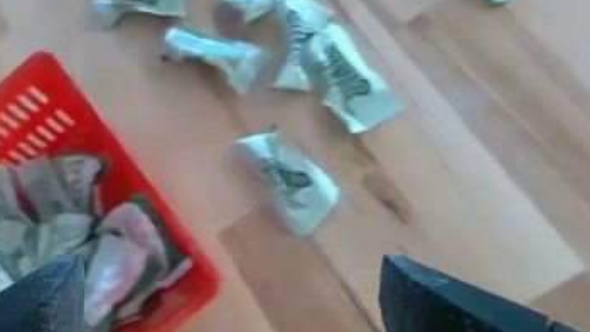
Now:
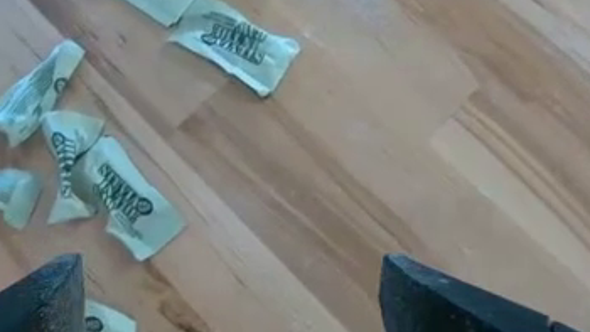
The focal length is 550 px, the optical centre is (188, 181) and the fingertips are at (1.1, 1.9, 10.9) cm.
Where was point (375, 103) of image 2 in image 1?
out of view
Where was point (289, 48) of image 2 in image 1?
out of view
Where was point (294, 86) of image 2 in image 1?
out of view
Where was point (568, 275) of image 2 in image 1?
out of view
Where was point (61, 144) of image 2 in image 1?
[296, 20]
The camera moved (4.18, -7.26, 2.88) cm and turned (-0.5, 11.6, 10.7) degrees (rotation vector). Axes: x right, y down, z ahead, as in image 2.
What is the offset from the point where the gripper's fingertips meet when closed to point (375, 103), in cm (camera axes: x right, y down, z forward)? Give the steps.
Same point in image 1: out of view, so can't triangulate
Depth ~ 26.2 cm
Right of the camera = (x - centre x) * depth / focal length = (375 - 188) * 26.2 / 550 = 8.9 cm
Down from the camera = (y - centre y) * depth / focal length = (103 - 181) * 26.2 / 550 = -3.7 cm
Offset = (right, down, depth) - fingertips = (8.9, -3.7, 26.2) - (1.1, 1.9, 10.9) = (7.8, -5.6, 15.3) cm
Between the fingers? no
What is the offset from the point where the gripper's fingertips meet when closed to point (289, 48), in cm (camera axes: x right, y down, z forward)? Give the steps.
Same point in image 1: out of view, so can't triangulate
Depth ~ 27.1 cm
Right of the camera = (x - centre x) * depth / focal length = (289 - 188) * 27.1 / 550 = 5.0 cm
Down from the camera = (y - centre y) * depth / focal length = (48 - 181) * 27.1 / 550 = -6.6 cm
Offset = (right, down, depth) - fingertips = (5.0, -6.6, 27.1) - (1.1, 1.9, 10.9) = (3.9, -8.5, 16.2) cm
Between the fingers? no
